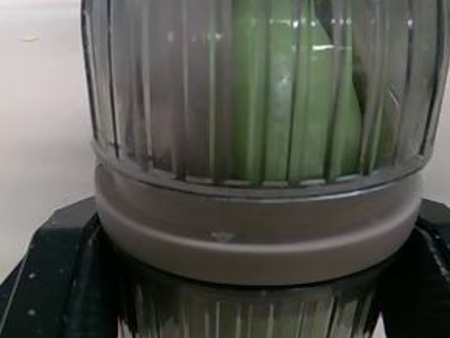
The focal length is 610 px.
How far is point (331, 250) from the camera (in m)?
0.069
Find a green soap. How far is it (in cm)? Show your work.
Position in the image: (281, 146)
Endpoints: (235, 82), (351, 82)
Apparent size = 351 - 235 = 116 px
Real size ~ 1.3 cm
Distance = focal length * real size / apparent size = 610 * 1.3 / 116 = 6.8 cm
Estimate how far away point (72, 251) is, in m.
0.074
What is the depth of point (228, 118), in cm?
6.5
